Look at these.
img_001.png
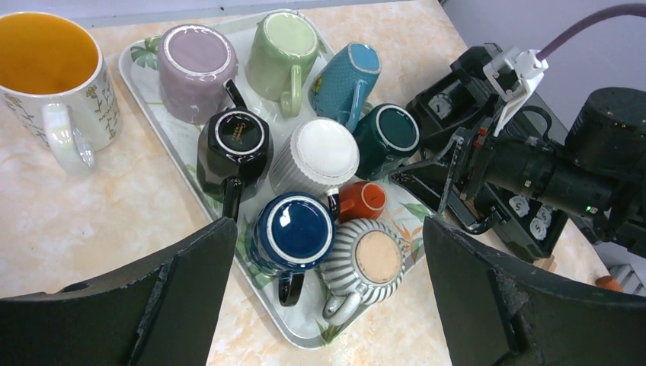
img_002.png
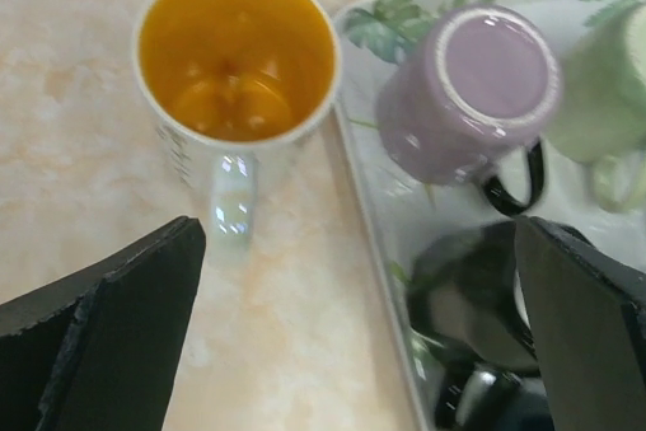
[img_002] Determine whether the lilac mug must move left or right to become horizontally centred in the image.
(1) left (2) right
1
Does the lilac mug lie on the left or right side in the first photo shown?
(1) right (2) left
2
